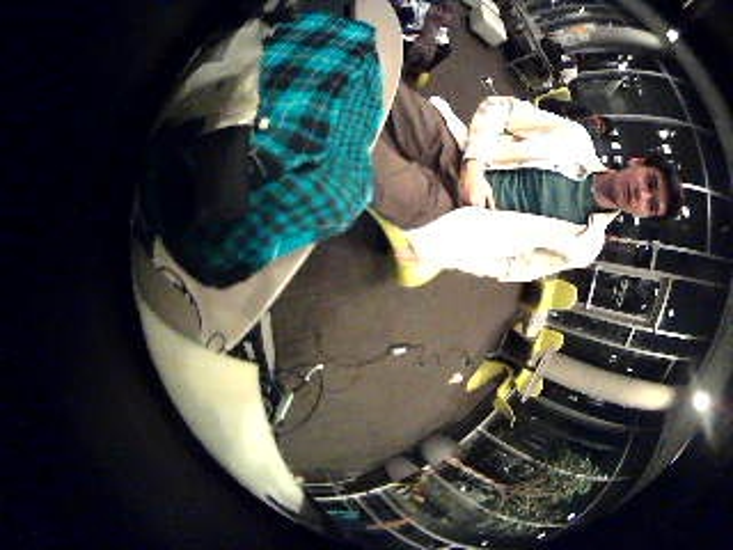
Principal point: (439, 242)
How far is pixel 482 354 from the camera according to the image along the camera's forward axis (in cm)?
193.8

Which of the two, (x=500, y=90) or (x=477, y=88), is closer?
(x=477, y=88)

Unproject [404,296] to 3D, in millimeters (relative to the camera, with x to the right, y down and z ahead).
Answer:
(-242, 369, 1124)

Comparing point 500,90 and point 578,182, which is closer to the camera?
point 578,182

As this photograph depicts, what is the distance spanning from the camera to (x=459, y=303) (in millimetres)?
1499

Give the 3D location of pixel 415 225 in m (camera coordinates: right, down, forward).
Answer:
(-0.069, -0.047, 0.484)

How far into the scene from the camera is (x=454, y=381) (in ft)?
5.362

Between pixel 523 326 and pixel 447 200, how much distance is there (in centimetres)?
318.4

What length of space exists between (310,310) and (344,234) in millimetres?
459

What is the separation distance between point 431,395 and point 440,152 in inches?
84.02

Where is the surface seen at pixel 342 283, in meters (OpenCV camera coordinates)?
(-0.538, 0.224, 0.857)

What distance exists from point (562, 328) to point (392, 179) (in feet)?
12.516

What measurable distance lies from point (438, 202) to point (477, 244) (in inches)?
7.06

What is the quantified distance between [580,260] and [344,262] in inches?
40.67

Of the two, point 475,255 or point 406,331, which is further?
point 406,331

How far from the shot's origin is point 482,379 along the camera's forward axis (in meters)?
1.859

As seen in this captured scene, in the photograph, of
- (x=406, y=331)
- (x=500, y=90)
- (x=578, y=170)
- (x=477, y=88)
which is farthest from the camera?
(x=500, y=90)

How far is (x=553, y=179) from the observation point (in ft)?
1.345

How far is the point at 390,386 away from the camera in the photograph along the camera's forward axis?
3.656 feet

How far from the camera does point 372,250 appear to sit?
951 mm

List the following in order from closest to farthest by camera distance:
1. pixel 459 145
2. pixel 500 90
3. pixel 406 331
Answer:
1. pixel 459 145
2. pixel 406 331
3. pixel 500 90

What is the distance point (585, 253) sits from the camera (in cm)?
40.1

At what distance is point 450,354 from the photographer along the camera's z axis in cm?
152.2
